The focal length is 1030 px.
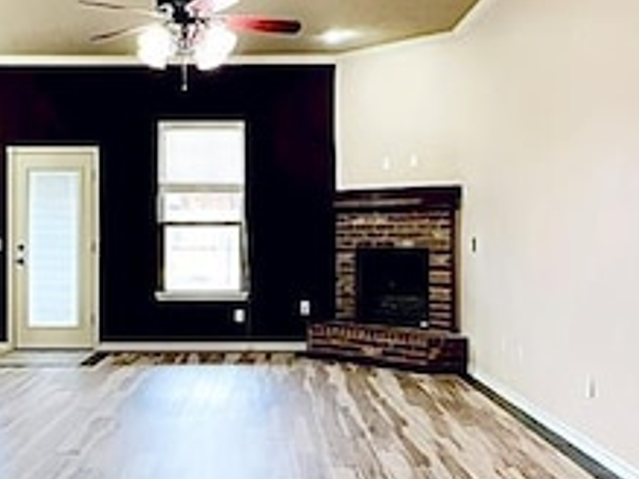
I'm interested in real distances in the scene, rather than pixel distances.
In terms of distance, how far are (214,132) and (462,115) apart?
278cm

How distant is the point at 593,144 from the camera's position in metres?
5.34

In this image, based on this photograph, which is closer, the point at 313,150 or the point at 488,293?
the point at 488,293

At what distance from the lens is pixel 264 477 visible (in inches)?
190

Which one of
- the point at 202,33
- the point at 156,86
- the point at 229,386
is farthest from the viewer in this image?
the point at 156,86

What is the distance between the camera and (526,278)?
6846 mm

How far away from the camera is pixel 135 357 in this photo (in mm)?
9669

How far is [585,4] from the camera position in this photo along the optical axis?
5.56m

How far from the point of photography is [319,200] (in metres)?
10.4

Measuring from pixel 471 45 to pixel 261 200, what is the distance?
2.84m

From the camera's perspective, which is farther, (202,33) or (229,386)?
(229,386)

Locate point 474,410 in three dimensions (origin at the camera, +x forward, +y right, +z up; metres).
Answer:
(6.92, 1.00, -1.12)

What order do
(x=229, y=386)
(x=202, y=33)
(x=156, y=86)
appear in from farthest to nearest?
1. (x=156, y=86)
2. (x=229, y=386)
3. (x=202, y=33)

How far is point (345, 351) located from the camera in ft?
31.4

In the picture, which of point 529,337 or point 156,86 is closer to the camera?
point 529,337

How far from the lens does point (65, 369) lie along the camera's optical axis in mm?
8760

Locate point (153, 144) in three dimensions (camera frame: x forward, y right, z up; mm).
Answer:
(10299, -1695, 957)

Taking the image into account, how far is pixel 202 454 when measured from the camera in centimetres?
532

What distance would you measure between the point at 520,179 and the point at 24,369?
450cm

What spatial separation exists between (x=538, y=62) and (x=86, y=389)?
3.94 metres

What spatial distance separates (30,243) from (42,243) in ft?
0.38

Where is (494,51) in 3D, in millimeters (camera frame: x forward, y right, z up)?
(7726, 1262, 1381)

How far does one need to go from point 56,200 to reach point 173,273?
1.40 m
